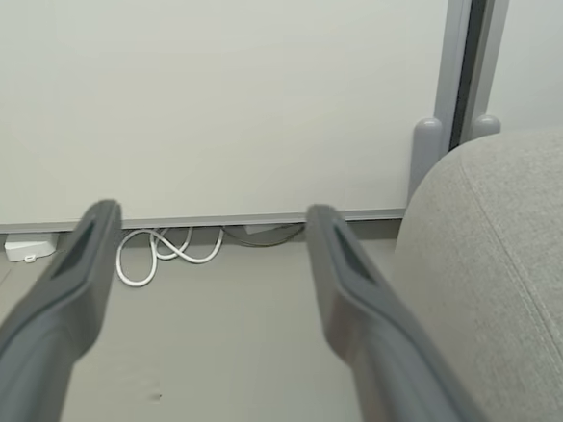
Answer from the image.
So how far away from us is point <167, 263> in this picture, in millimeters? Leave out the unit. -> 832
What depth does the camera see point <284, 380> at, in millimeters? Leave out the unit. -> 641
What distance is point <300, 104> from the camera at, in millimeters? Leave out the unit. -> 702
Which is closer to the camera if you compare point <107, 61> and point <102, 169>? -> point <107, 61>
